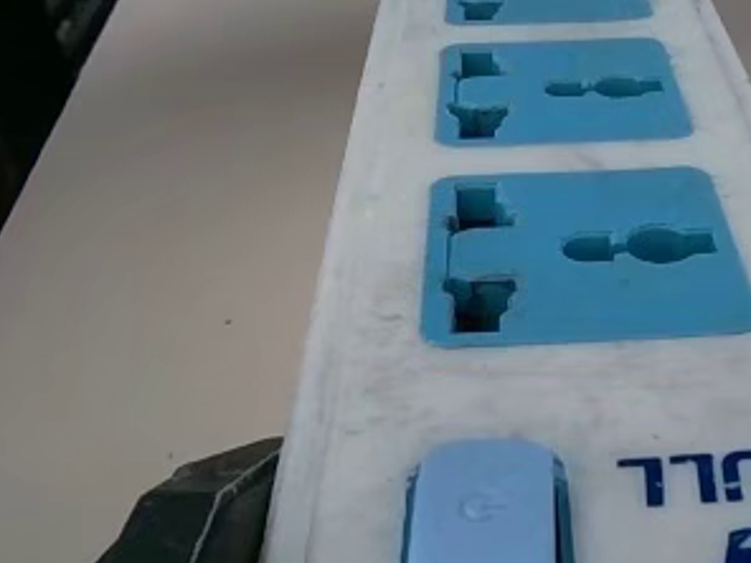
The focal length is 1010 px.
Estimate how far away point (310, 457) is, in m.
0.082
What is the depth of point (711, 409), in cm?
8.3
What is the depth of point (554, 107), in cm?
13.1
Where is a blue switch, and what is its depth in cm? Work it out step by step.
Pixel: (480, 559)
Edge pixels: (407, 545), (556, 545)
Size in pixels = 556 - 407 = 149 px
Actual size: about 1.0 cm
Depth = focal length * actual size / size in pixels = 1010 * 1.0 / 149 = 6.8 cm
